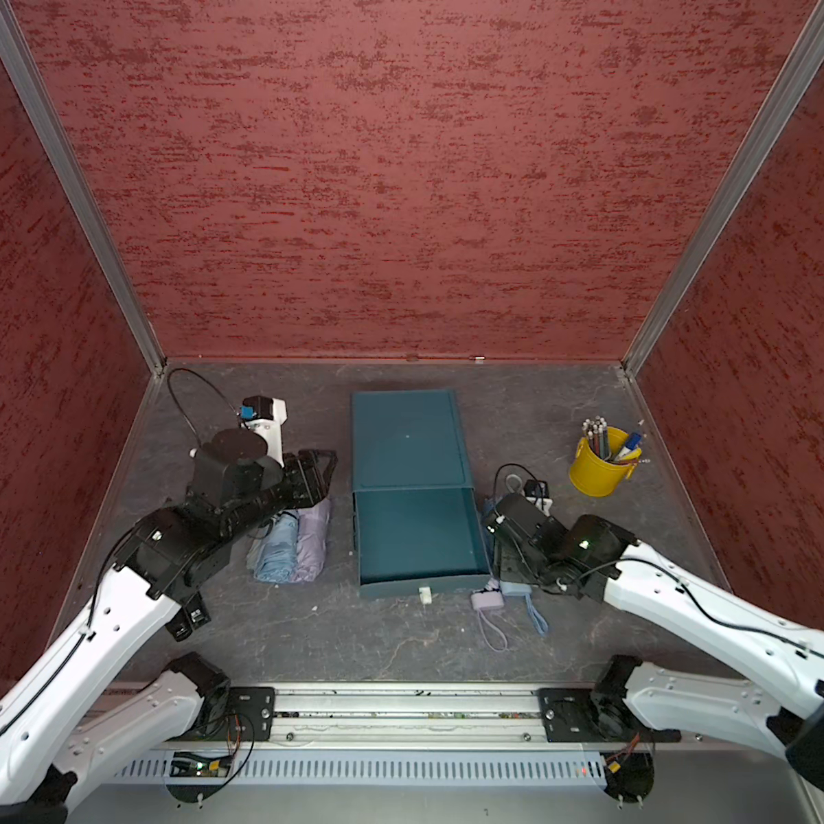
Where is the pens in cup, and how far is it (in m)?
(596, 428), 0.894 m
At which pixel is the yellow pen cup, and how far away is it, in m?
(597, 476), 0.951 m
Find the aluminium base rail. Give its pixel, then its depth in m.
(244, 721), 0.742 m
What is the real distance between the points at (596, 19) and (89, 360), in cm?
103.9
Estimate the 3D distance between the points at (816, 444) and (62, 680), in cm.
100.9
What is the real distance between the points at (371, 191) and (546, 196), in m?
0.330
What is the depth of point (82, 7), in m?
0.720
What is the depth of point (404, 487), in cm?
75.9
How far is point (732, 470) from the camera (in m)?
0.927
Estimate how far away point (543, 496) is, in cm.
71.2
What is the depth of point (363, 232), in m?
0.995
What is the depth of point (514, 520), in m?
0.600
